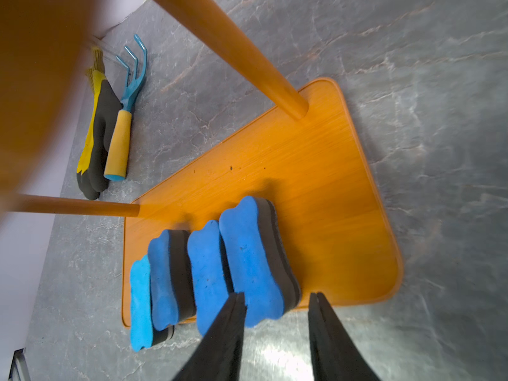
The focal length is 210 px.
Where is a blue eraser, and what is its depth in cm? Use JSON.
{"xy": [263, 277], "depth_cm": 12.2}
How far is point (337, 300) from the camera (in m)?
0.126
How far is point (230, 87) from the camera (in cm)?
22.0
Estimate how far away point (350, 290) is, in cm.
12.3
